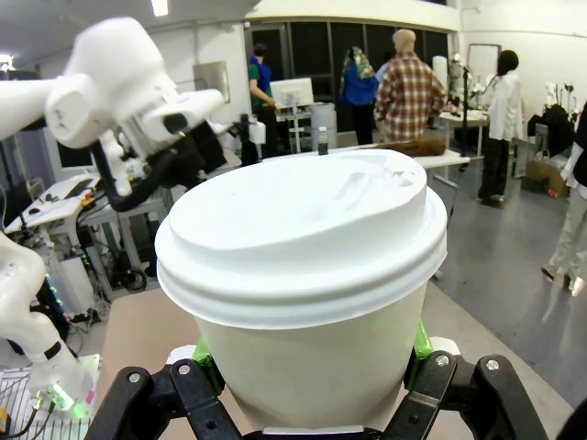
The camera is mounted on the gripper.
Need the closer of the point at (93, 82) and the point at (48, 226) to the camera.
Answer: I'd say the point at (93, 82).
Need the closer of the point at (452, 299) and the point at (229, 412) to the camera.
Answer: I'd say the point at (229, 412).
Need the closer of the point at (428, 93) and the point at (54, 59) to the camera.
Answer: I'd say the point at (428, 93).
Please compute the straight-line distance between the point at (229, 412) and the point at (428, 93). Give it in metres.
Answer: 2.38m or so.
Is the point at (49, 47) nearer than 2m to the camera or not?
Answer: nope
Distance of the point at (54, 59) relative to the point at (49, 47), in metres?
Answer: 0.82m
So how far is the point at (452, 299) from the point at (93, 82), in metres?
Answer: That's roughly 2.13m.
